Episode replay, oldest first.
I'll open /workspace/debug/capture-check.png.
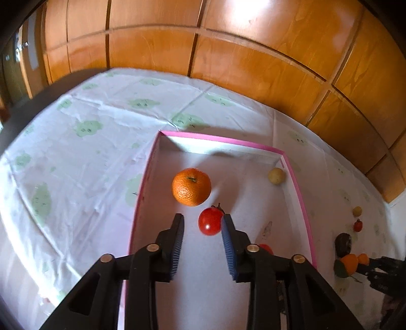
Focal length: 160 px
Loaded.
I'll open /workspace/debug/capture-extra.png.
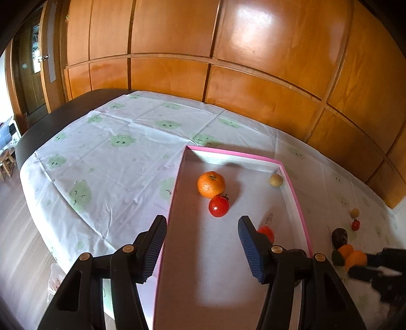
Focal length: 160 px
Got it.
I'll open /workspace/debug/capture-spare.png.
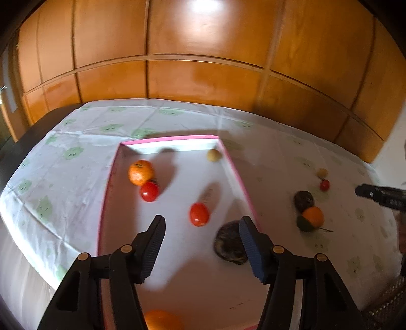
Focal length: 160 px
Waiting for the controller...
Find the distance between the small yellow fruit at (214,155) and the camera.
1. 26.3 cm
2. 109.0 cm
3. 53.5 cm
1.
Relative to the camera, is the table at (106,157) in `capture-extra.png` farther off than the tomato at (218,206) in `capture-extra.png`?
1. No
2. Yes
2.
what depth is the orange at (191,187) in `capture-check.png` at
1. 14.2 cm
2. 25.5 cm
1.
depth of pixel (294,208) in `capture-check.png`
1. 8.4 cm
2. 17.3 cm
2.
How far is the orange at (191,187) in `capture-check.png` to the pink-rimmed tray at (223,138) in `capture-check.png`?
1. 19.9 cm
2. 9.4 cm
2.
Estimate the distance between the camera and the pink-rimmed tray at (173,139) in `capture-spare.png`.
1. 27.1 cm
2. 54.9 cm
1.
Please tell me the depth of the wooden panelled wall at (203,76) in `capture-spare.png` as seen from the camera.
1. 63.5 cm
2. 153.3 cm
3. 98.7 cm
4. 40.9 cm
4.
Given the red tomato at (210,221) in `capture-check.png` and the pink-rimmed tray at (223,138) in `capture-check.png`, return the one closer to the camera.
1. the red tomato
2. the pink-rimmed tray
1.
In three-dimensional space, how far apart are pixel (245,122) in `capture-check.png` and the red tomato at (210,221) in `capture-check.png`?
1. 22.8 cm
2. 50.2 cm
1.
